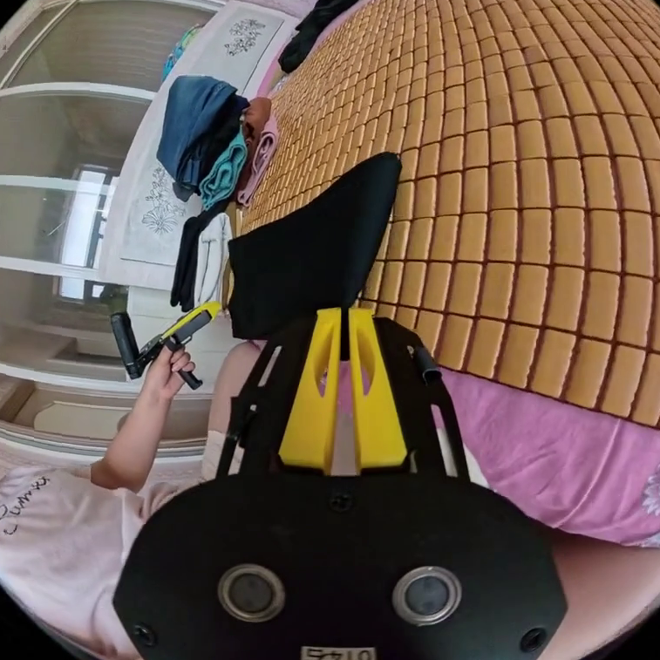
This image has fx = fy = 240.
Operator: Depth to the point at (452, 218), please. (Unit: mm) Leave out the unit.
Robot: 172
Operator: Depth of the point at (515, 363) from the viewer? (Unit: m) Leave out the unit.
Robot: 0.132
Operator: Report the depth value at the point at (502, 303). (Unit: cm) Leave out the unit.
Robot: 14.1
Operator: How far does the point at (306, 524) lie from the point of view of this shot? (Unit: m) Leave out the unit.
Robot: 0.043
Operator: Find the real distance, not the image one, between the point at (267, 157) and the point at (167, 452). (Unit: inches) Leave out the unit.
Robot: 63.5
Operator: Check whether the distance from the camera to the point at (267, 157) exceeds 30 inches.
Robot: no
